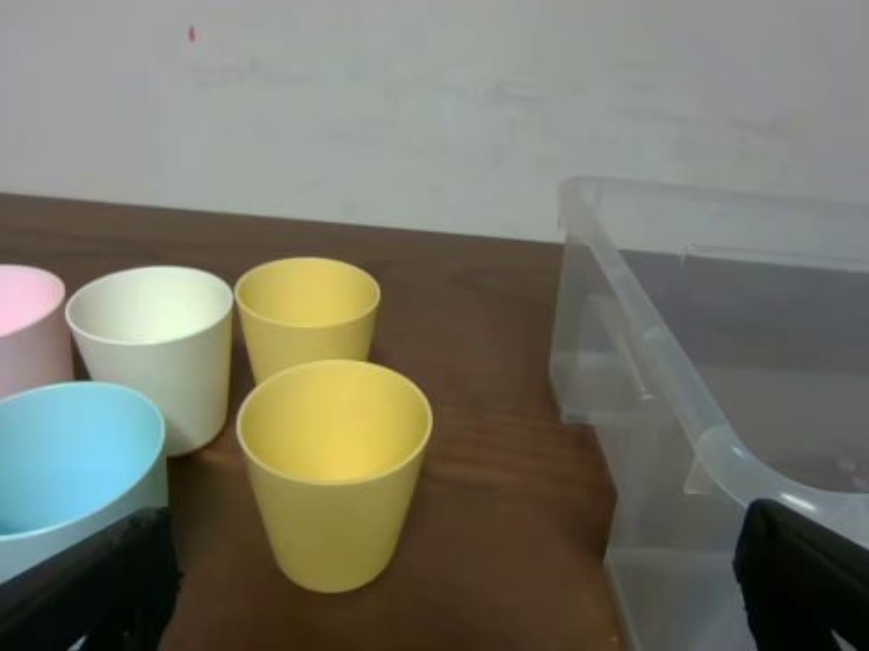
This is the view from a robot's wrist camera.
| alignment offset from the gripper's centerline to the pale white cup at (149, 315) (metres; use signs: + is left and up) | 0.164, -0.065 |
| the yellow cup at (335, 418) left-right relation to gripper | left |
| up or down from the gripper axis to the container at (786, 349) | down |
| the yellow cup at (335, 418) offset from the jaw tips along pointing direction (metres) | 0.155 |
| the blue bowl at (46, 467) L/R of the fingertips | left |
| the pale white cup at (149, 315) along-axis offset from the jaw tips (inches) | 8.8 |
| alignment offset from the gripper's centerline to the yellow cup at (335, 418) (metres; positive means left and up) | 0.051, -0.086 |
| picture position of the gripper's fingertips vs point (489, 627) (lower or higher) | higher |
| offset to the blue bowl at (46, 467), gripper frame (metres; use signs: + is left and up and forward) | 0.163, -0.084, 0.117 |
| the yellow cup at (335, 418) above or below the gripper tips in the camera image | above |
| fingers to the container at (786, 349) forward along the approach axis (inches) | 12.7 |
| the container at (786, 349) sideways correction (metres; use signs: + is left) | -0.260 |
